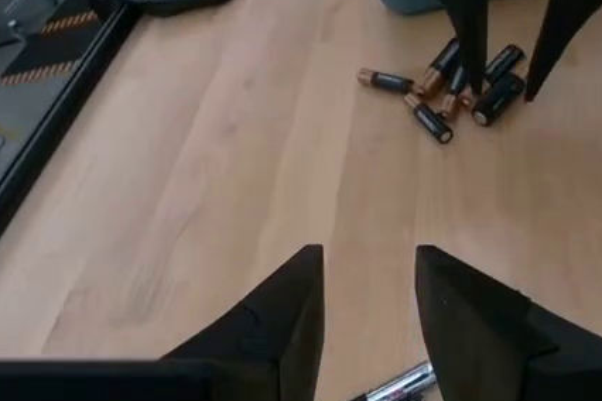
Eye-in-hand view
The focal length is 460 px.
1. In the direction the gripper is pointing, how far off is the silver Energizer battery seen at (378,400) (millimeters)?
53 mm
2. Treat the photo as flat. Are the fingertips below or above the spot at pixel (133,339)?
above
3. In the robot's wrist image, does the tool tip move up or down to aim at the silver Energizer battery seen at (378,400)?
down
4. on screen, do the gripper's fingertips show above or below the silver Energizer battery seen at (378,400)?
above
